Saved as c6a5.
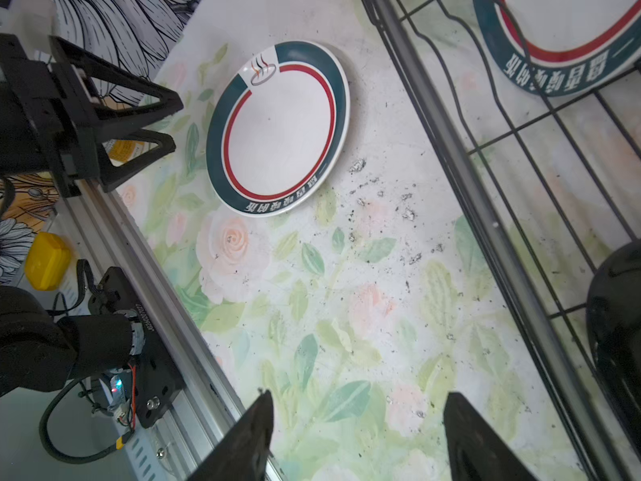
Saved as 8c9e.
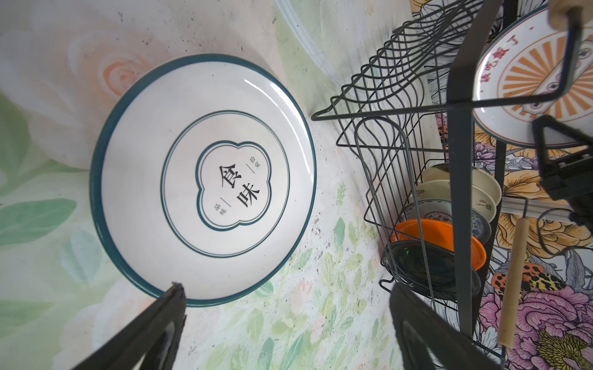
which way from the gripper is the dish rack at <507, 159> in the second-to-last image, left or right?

right

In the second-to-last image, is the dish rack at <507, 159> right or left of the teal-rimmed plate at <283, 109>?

right

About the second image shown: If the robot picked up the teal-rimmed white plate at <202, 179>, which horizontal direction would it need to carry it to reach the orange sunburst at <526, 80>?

right

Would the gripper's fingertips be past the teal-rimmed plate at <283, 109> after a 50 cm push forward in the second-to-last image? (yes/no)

yes

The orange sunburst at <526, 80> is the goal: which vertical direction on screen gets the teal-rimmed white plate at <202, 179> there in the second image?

up

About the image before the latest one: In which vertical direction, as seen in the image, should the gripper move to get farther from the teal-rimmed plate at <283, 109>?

down

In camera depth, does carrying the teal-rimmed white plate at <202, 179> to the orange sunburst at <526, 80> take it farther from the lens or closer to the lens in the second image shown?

farther

